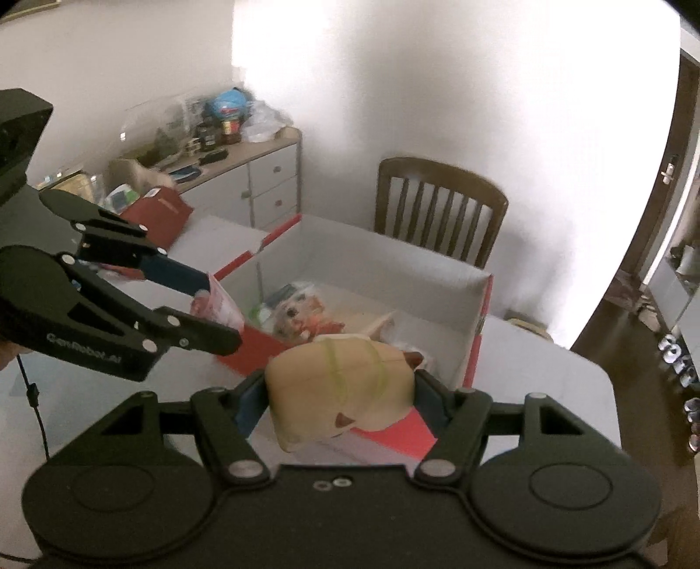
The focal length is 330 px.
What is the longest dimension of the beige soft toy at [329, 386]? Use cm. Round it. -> Roughly 6 centimeters.
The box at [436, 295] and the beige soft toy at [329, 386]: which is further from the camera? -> The box.
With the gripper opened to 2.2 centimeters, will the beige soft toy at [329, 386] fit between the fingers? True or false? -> False.
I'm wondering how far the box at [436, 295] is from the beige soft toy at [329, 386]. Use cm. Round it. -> Roughly 34 centimeters.
